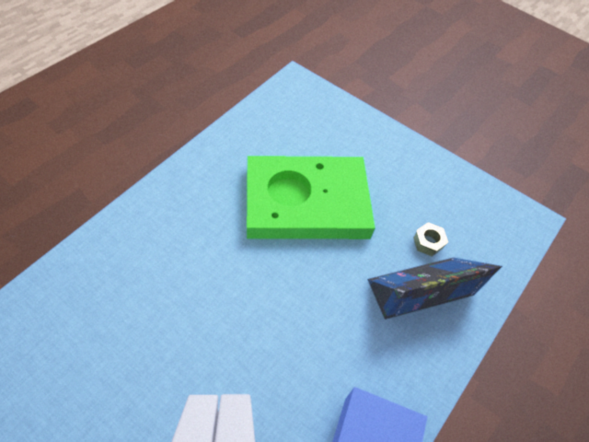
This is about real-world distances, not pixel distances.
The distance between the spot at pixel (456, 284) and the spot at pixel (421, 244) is 6.4cm.
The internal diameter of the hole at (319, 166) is 0.9cm.
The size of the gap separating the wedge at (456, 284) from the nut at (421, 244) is 0.6cm.
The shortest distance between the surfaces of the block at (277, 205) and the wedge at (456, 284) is 3.8cm.
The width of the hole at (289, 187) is 4.3cm.
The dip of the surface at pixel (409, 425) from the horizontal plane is 0°.
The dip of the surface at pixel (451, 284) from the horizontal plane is 90°.
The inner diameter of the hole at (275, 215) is 0.7cm.
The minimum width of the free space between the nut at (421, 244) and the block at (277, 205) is 4.1cm.
